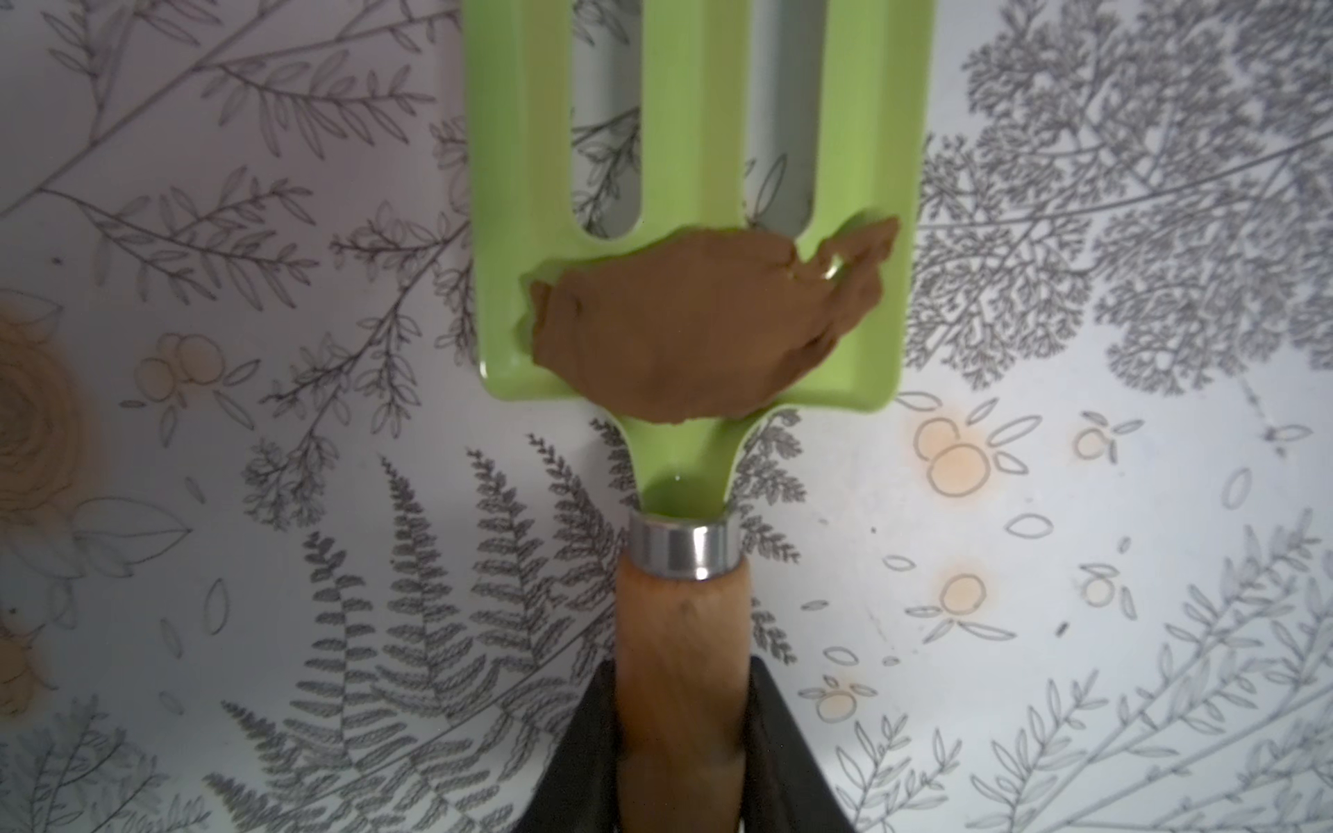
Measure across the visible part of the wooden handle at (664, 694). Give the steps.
Actual size ≈ 2.1 cm
Opposite edges: (616, 694), (746, 696)
Apparent size = √((746 - 616)² + (696 - 694)²) = 130 px
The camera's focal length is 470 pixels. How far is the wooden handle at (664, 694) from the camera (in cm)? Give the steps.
Distance from the camera = focal length × actual size / apparent size = 470 × 2.1 / 130 = 7.6 cm
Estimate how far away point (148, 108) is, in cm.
8.4
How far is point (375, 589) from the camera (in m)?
0.098
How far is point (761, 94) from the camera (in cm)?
8.1
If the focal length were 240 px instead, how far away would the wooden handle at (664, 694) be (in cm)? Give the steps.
Distance from the camera = focal length × actual size / apparent size = 240 × 2.1 / 130 = 3.9 cm
